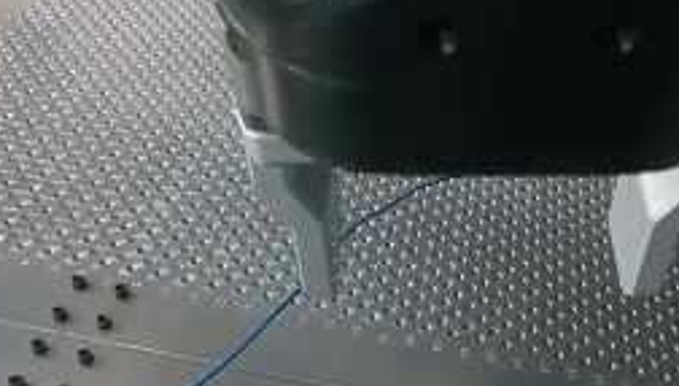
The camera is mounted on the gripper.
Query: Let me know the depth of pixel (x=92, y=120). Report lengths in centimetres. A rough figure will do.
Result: 74
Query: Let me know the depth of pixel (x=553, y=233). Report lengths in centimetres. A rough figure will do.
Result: 69
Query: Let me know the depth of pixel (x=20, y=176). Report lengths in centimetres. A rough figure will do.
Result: 68
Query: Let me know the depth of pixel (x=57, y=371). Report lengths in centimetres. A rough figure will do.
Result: 54
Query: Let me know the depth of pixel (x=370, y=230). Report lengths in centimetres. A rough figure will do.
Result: 67
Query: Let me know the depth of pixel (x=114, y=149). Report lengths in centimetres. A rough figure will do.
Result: 71
